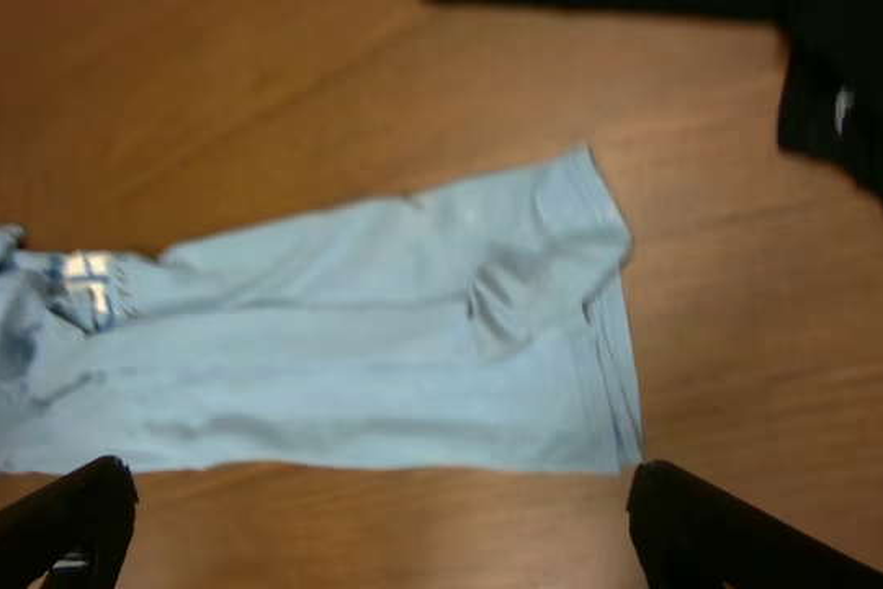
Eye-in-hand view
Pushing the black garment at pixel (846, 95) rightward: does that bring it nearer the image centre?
No
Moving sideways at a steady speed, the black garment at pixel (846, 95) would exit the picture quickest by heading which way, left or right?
Right
